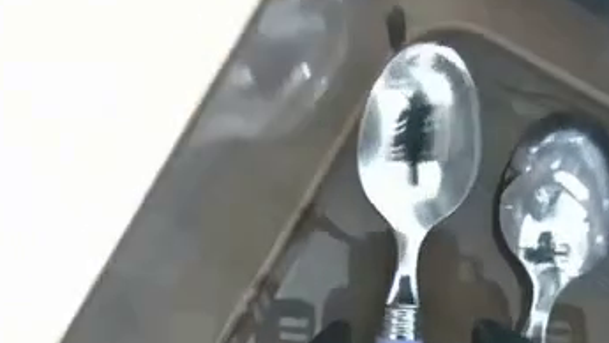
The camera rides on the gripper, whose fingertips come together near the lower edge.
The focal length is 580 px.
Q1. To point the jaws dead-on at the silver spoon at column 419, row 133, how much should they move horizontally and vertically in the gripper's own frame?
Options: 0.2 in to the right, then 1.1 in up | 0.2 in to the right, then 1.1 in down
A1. 0.2 in to the right, then 1.1 in up

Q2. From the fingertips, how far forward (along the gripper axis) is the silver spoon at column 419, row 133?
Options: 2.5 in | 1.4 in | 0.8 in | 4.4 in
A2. 2.5 in

